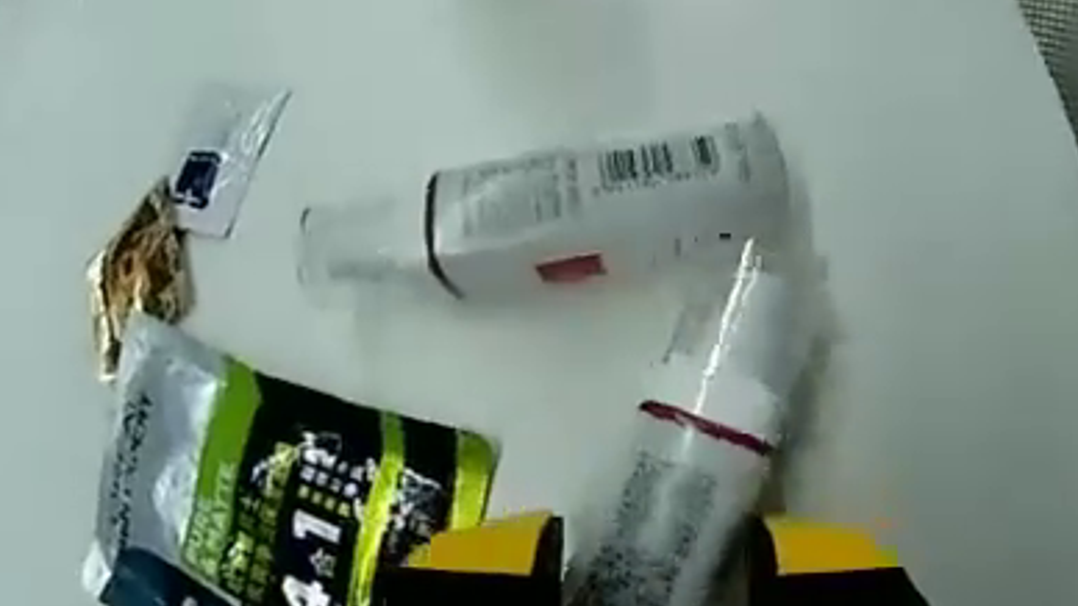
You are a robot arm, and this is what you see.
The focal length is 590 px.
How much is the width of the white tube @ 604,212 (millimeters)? 31 millimeters
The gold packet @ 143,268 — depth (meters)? About 0.176 meters.
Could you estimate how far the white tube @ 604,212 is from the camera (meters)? It's 0.129 meters away.
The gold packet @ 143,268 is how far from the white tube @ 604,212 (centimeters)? They're about 19.2 centimeters apart.
